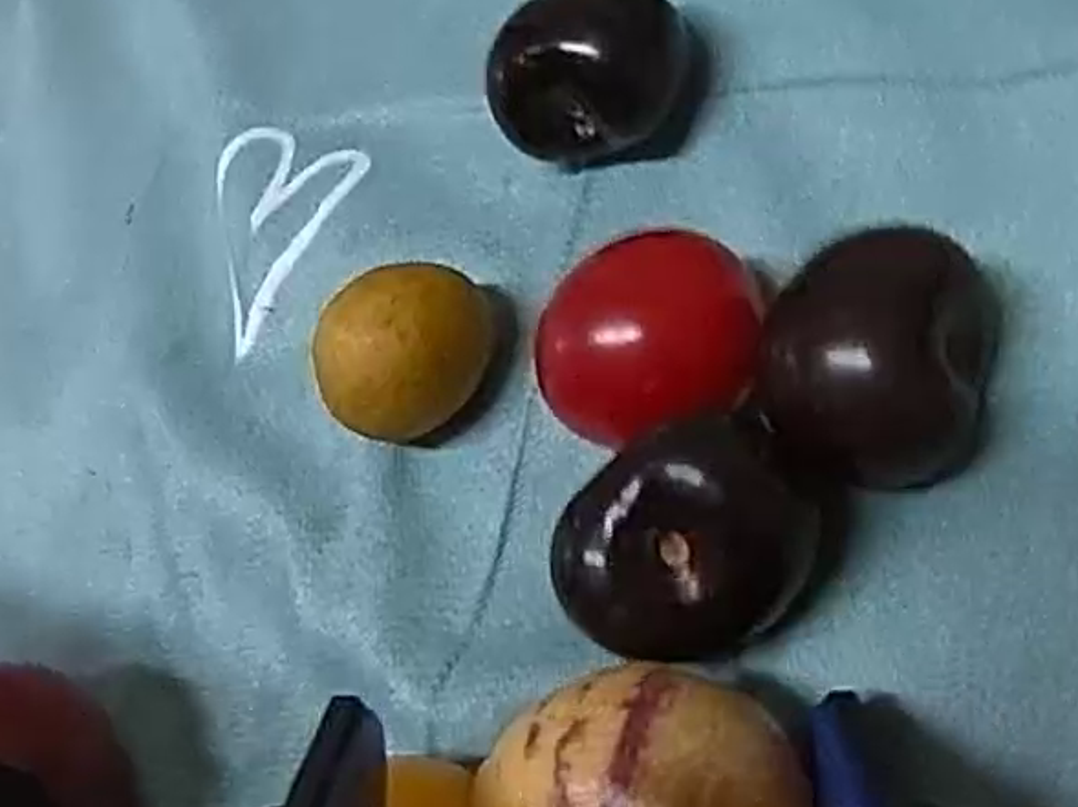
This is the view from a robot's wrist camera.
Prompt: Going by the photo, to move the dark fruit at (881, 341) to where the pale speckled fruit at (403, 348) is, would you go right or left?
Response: left

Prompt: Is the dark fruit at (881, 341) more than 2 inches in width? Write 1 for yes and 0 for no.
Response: 0

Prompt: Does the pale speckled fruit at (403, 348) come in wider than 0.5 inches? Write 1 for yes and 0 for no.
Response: 1

